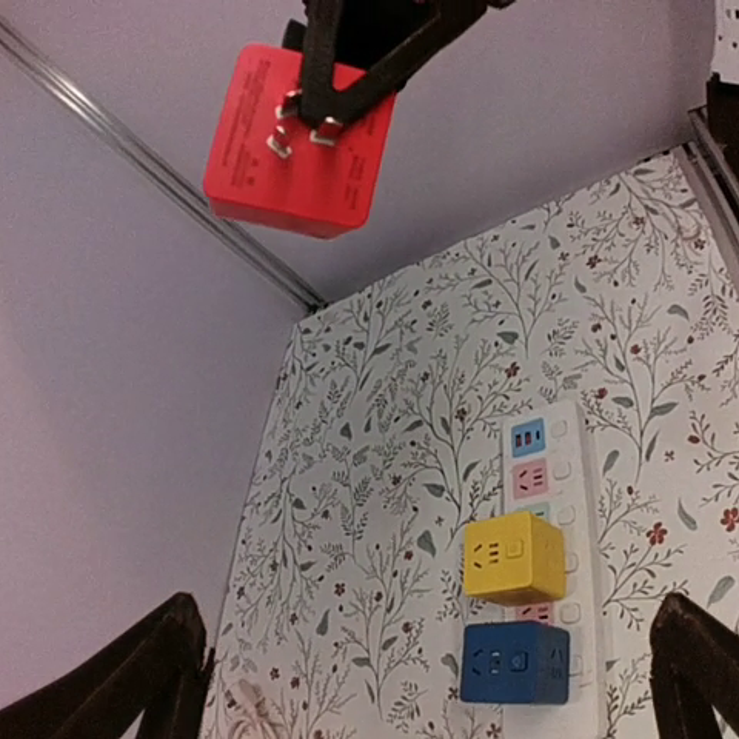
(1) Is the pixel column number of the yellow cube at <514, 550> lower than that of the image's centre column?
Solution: No.
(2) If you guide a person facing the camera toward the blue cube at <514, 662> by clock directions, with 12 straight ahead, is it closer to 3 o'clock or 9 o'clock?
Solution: 9 o'clock.
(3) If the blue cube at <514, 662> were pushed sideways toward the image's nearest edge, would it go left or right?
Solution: Right.
